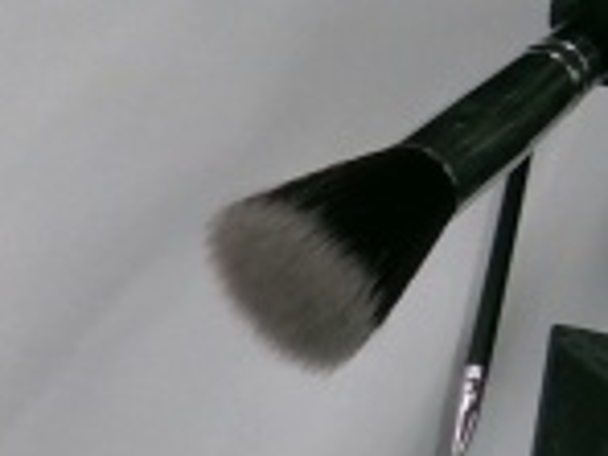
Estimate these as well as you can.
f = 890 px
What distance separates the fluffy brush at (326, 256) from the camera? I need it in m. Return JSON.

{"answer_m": 0.112}

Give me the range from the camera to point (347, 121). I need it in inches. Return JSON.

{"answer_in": 11.2}

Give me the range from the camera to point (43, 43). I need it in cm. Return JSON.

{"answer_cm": 28.4}

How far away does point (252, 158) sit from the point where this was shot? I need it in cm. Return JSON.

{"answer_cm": 26.8}

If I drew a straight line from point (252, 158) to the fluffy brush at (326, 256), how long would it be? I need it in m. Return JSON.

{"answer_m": 0.159}

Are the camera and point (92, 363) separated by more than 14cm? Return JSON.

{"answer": true}

